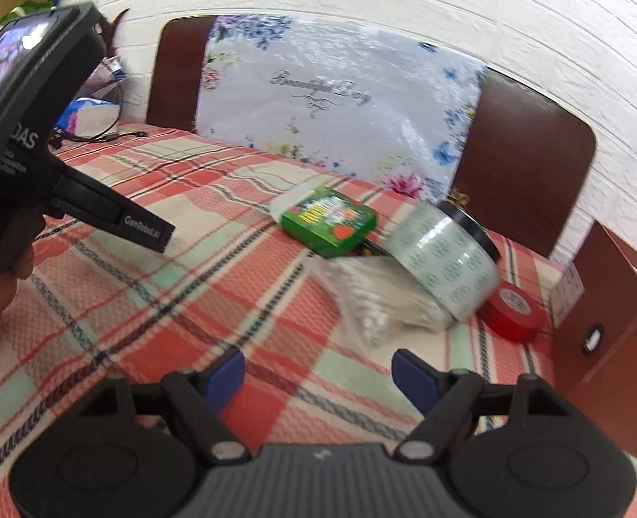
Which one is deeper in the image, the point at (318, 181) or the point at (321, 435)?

The point at (318, 181).

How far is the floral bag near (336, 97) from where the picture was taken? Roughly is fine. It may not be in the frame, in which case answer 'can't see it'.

45 centimeters.

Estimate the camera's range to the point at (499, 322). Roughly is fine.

23 centimeters.

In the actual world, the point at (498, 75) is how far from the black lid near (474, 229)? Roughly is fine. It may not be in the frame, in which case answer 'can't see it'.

33 centimeters.

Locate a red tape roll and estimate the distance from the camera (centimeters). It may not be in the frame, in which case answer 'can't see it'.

(514, 307), 24 centimeters

